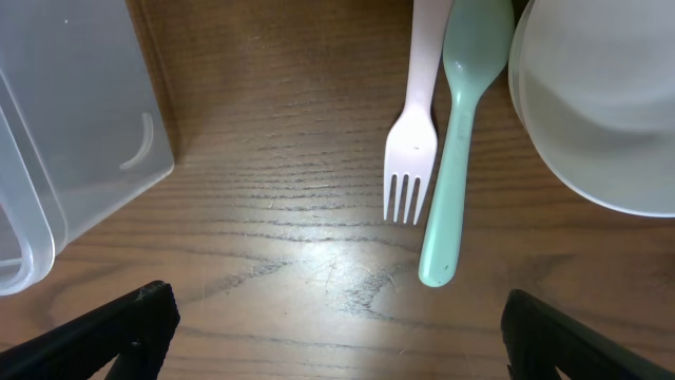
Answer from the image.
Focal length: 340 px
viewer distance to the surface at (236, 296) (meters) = 0.221
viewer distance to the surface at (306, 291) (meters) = 0.214
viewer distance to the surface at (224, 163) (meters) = 0.193
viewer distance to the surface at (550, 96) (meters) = 0.163
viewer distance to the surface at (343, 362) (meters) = 0.229
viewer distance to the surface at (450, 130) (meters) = 0.169
